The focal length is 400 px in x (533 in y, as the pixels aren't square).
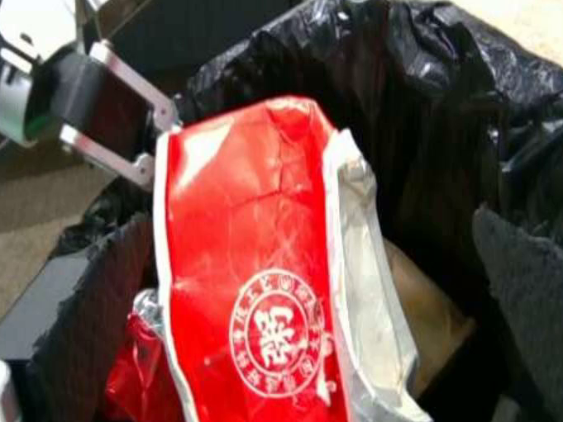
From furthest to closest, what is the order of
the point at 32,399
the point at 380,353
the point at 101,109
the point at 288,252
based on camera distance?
the point at 101,109, the point at 288,252, the point at 380,353, the point at 32,399

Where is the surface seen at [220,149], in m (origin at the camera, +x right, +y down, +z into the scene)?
(-0.027, -0.020, 0.178)

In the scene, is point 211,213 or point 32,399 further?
point 211,213

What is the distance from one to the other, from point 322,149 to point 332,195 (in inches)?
0.75

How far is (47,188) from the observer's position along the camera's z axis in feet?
2.52

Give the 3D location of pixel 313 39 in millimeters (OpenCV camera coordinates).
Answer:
(15, -59, 186)

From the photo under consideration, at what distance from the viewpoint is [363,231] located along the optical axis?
148 mm

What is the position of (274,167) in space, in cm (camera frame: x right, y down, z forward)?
(-0.3, -1.3, 16.7)

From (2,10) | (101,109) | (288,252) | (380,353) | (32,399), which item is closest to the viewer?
(32,399)

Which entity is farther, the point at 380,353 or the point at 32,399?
the point at 380,353

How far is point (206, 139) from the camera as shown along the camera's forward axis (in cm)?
18.2

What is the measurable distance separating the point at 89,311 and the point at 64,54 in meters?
0.15

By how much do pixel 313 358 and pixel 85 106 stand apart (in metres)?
0.15

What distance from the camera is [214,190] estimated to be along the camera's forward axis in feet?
0.57

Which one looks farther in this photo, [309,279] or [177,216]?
[177,216]

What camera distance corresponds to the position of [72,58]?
201 mm

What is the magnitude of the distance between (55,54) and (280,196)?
122mm

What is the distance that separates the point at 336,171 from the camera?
144mm

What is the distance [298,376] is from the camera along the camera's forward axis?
0.15m

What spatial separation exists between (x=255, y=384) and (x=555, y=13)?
1.43 meters

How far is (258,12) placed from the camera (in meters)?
0.62

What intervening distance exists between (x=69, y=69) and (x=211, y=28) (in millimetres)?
450

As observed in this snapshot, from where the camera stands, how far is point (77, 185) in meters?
0.77
